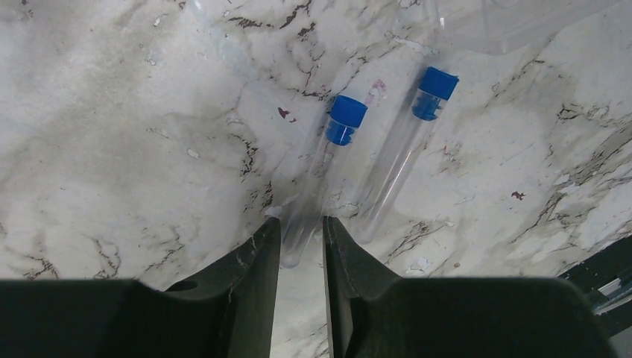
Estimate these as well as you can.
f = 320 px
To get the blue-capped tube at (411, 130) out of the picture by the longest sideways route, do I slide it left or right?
left
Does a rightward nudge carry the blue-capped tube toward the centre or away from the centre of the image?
away from the centre
